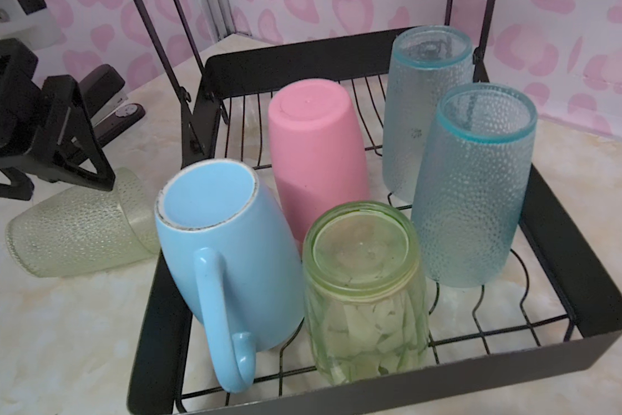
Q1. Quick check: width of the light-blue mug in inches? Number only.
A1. 2.8

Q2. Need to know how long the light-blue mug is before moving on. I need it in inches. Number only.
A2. 4.8

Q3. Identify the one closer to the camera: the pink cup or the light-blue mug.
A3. light-blue mug

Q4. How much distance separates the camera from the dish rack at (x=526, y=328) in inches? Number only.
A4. 10.4

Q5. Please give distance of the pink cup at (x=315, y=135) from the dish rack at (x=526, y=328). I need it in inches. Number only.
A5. 7.6

